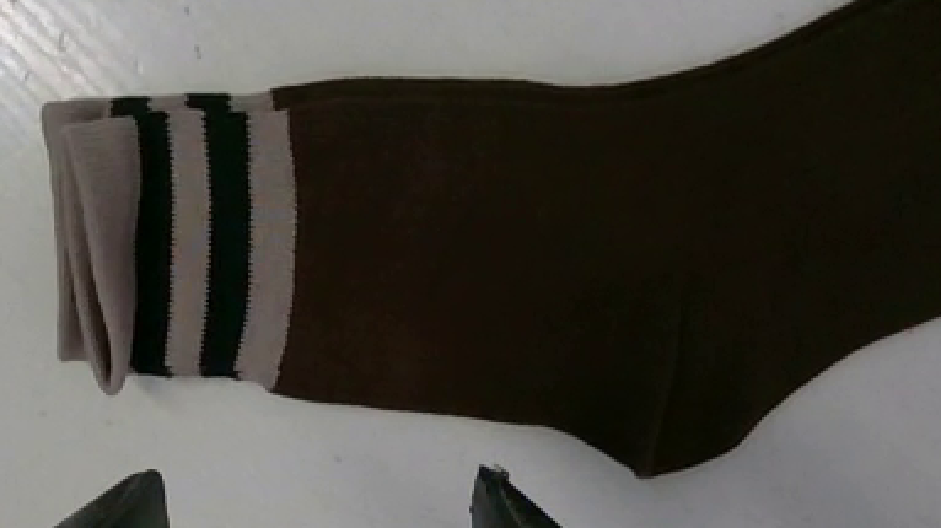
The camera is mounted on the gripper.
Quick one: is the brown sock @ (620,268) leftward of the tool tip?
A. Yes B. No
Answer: B
